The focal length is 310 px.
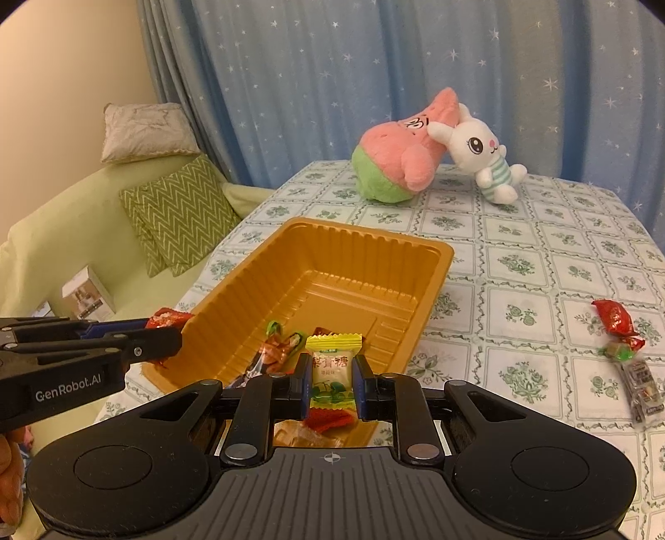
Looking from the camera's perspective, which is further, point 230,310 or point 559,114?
point 559,114

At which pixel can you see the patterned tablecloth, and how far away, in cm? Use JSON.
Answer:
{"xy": [540, 232], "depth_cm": 40.7}

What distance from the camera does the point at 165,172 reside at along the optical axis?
1.093 m

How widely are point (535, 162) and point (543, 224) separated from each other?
274mm

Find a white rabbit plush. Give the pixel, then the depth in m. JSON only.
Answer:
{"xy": [481, 153], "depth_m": 0.434}

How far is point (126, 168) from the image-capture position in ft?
3.253

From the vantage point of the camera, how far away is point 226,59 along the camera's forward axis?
0.941 metres

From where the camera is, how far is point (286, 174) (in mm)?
1212

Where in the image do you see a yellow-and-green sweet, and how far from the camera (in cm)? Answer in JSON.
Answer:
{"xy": [332, 365], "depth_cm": 13.9}

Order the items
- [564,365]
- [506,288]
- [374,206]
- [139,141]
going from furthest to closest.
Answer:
[139,141] → [374,206] → [506,288] → [564,365]

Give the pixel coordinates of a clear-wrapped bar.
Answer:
(642, 382)

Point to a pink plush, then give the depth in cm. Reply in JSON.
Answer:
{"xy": [399, 161], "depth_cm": 45.0}

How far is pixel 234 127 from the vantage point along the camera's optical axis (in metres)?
1.166

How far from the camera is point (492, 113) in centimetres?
62.7

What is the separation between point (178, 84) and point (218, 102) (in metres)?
0.254

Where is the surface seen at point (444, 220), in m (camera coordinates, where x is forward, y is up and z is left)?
(0.465, 0.107, -0.180)

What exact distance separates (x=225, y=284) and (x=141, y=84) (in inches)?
60.83

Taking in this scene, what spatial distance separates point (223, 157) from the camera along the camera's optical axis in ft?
4.120

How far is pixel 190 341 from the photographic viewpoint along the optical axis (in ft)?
0.938

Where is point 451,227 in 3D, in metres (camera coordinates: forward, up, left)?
(0.446, 0.092, -0.183)

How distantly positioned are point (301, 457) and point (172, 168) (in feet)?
4.446

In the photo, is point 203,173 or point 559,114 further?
point 203,173

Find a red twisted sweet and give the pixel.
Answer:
(612, 318)
